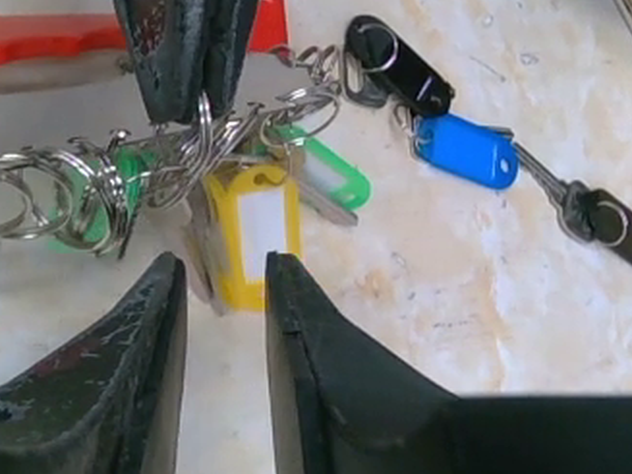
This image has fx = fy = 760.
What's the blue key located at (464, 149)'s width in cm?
2.3 centimetres.
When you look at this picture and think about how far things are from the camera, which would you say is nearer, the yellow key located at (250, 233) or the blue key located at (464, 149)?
The yellow key.
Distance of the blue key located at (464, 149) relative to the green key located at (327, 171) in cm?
7.7 centimetres.
